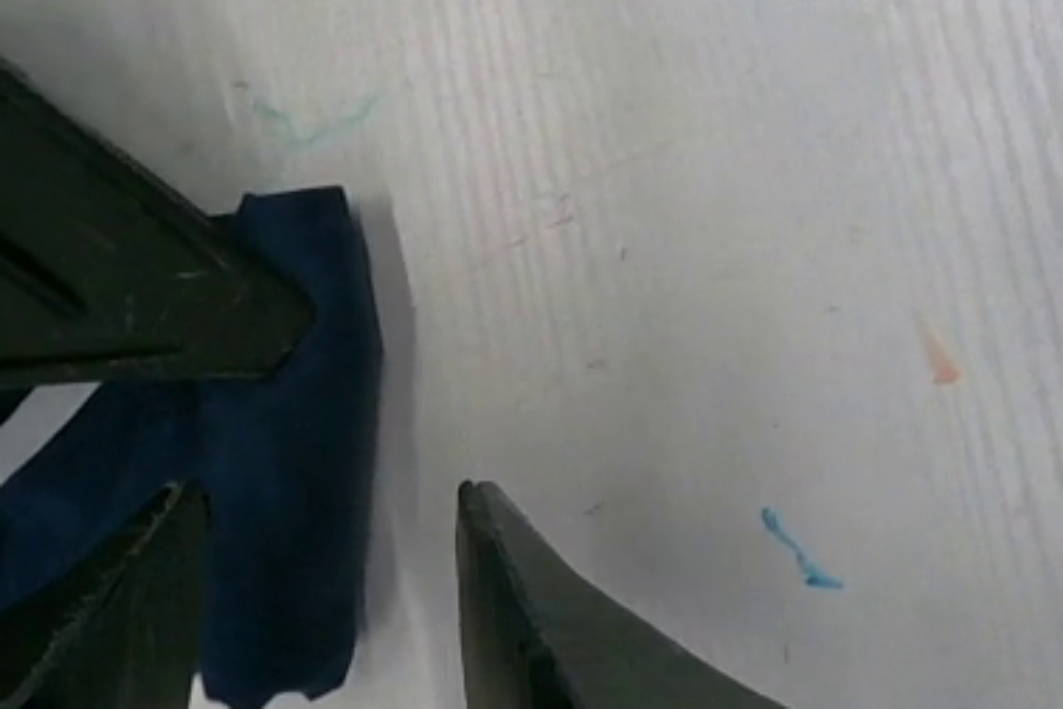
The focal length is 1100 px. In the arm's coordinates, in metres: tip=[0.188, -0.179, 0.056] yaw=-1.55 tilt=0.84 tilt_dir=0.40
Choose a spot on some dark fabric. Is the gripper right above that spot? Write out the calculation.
Dark fabric: at (276, 448)
Going straight down, the gripper lands at: (450, 435)
Offset right in the picture ≈ -0.023 m
Offset up in the picture ≈ 0.000 m
Picture right, in the arm's axes = (cos(yaw), sin(yaw)) = (cos(-1.55), sin(-1.55)) = (0.021, -1.000)
Picture up, in the arm's axes = (-sin(yaw), cos(yaw)) = (1.000, 0.021)
Move = offset right · picture right + offset up · picture up = -0.023 · (0.021, -1.000) + 0.000 · (1.000, 0.021) = (0.000, 0.023) m
New position = tip + move = (0.188, -0.179) + (0.000, 0.023) = (0.188, -0.156) m
Distance to move = √(0.000² + 0.023²) = 0.023 m
Lined up (within 0.02 m)? 0.023 ≥ 0.02, so no
